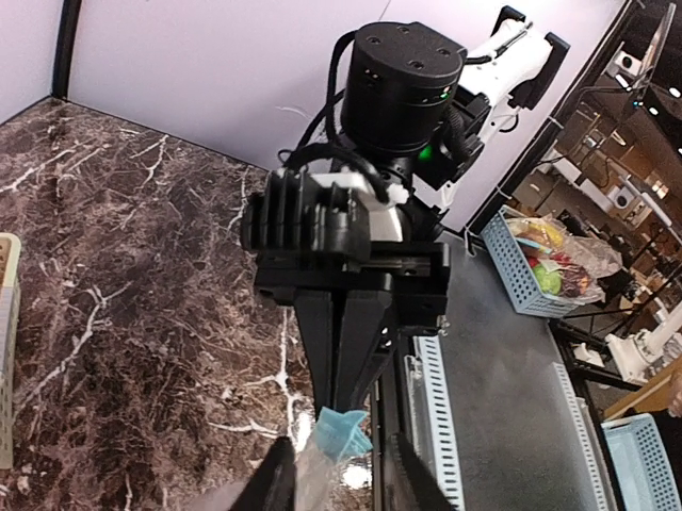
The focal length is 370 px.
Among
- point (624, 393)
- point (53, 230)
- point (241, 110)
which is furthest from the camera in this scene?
point (624, 393)

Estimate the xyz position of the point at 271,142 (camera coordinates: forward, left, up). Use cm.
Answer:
(71.0, 12.3, 23.2)

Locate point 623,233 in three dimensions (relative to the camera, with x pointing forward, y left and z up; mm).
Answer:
(2734, -2809, 224)

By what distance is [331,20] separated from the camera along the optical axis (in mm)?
554

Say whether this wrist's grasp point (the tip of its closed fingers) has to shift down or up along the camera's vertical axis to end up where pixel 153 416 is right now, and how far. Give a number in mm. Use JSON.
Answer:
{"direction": "down", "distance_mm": 96}

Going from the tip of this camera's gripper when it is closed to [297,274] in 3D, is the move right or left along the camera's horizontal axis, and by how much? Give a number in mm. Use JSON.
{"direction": "left", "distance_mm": 19}

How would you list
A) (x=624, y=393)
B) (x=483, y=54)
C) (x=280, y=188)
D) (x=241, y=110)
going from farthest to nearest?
(x=624, y=393)
(x=241, y=110)
(x=483, y=54)
(x=280, y=188)

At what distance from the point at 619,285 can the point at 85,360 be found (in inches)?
170.96

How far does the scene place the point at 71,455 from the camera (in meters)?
0.228

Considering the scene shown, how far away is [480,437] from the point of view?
1.436 feet

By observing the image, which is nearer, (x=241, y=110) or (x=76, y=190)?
(x=76, y=190)

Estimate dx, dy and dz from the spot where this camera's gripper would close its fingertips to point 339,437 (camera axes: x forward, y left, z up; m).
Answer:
(0.060, -0.001, -0.028)

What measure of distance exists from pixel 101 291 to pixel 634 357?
3.739ft

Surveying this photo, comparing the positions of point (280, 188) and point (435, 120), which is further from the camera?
point (435, 120)

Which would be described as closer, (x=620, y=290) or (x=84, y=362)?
(x=84, y=362)

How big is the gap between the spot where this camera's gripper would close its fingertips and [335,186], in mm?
76

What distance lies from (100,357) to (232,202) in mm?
329

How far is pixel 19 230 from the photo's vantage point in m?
0.342

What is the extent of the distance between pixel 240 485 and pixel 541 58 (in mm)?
440

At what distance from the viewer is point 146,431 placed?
28.0 cm

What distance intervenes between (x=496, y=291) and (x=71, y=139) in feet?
2.908

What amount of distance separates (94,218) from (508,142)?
76.8 cm

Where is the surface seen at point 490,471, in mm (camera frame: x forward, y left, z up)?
(401, -213, -287)

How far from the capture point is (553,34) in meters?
0.312

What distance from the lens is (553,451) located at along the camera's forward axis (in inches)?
18.53

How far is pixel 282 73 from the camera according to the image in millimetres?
619

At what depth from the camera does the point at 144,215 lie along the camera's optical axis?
0.463 meters
